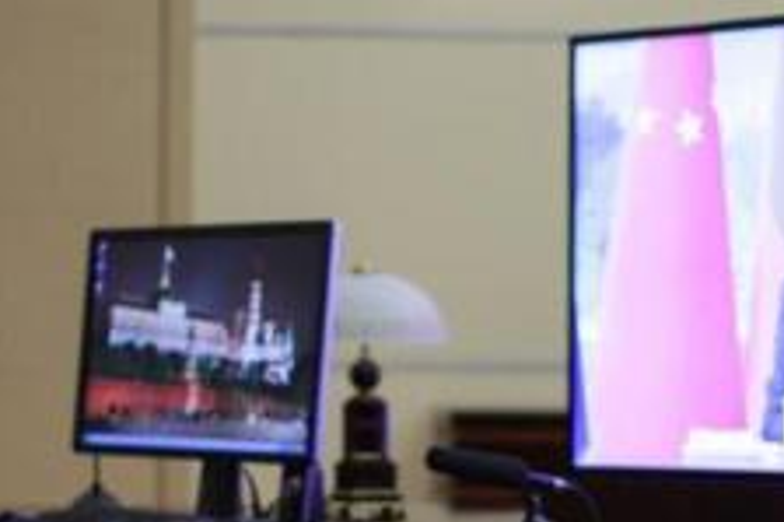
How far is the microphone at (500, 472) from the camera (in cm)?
269.7
